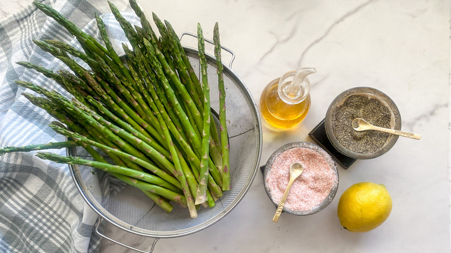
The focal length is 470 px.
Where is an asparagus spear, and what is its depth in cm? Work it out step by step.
Pixel: (206, 122)
Edge pixels: (199, 25), (204, 201)
Size in pixels = √((204 - 199)² + (201 - 25)²) = 176 px
Real size ≈ 21.6 cm
Depth = focal length · real size / size in pixels = 470 · 21.6 / 176 = 57.7 cm
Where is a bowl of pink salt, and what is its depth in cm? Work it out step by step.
Pixel: (306, 183)
Edge pixels: (269, 157), (333, 198)
Size in pixels = √((333 - 269)² + (198 - 157)²) = 76 px
Real size ≈ 9.6 cm
Depth = focal length · real size / size in pixels = 470 · 9.6 / 76 = 59.4 cm
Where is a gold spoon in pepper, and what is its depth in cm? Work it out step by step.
Pixel: (372, 127)
Edge pixels: (352, 122), (420, 137)
Size in pixels = √((420 - 352)² + (137 - 122)²) = 70 px
Real size ≈ 8.9 cm
Depth = focal length · real size / size in pixels = 470 · 8.9 / 70 = 59.8 cm
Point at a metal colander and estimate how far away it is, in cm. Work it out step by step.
Pixel: (180, 220)
Edge pixels: (103, 235), (258, 114)
Size in pixels = √((258 - 103)² + (235 - 114)²) = 197 px
Real size ≈ 25.6 cm
Depth = focal length · real size / size in pixels = 470 · 25.6 / 197 = 61.1 cm
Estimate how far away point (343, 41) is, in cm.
67.5
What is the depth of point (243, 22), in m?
0.678
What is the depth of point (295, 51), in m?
0.674
